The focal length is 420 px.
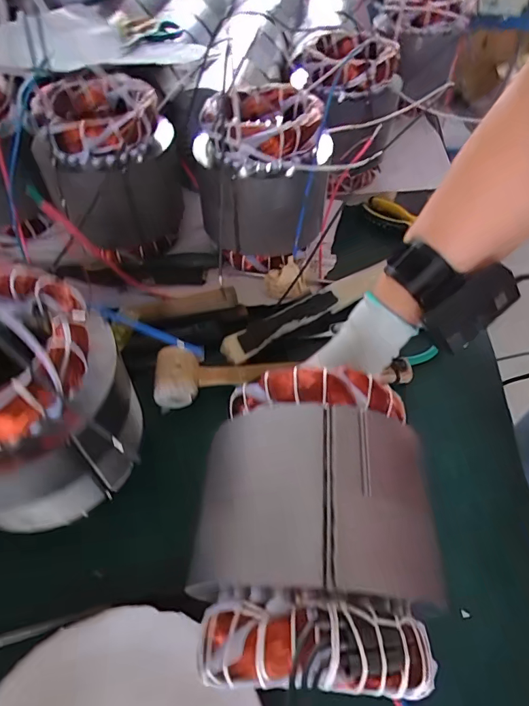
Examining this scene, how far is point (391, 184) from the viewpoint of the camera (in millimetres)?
789

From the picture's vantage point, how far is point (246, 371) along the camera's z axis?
1.418 feet

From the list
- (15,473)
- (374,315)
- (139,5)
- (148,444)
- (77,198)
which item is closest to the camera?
(15,473)

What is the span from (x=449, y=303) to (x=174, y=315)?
29.0 cm

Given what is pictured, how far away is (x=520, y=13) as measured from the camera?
5.037 feet

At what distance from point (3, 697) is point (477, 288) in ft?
1.404

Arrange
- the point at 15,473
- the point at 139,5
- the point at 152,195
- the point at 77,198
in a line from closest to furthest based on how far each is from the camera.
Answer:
the point at 15,473, the point at 77,198, the point at 152,195, the point at 139,5

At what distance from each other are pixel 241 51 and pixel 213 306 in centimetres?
76.5

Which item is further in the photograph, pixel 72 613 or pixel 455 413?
pixel 455 413

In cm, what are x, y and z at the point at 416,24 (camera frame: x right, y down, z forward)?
(26.7, -57.6, 73.5)

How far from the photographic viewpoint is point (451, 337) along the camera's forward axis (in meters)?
0.296

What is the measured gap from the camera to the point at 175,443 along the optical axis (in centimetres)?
41.7

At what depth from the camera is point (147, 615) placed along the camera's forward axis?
12.29 inches

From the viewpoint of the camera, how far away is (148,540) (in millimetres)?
380

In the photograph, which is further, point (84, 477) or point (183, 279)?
point (183, 279)

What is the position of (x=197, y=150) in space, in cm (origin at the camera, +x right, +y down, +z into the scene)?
(-7.7, -23.2, 48.1)

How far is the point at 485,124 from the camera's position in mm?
302

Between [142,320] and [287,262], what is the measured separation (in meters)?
0.186

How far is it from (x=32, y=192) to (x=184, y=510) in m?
0.457

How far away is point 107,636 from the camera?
0.303m

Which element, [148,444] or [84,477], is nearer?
[84,477]

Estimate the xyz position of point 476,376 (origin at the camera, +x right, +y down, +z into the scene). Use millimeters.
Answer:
(242, 27, 478)

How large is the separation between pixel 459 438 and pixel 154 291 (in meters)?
0.396
